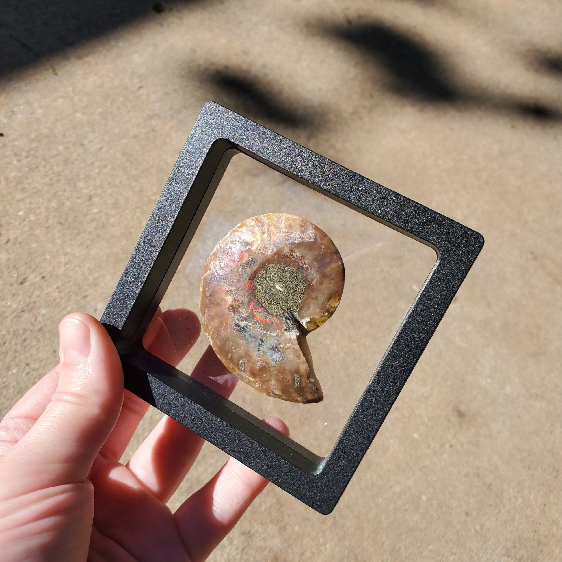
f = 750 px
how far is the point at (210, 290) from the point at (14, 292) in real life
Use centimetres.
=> 14.6 centimetres
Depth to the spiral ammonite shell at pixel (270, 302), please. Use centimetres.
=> 23.6 centimetres
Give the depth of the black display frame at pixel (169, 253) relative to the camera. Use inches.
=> 9.6 inches
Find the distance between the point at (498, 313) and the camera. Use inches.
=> 14.2 inches
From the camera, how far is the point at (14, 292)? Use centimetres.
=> 34.7 centimetres
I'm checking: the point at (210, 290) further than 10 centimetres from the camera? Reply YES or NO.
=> YES
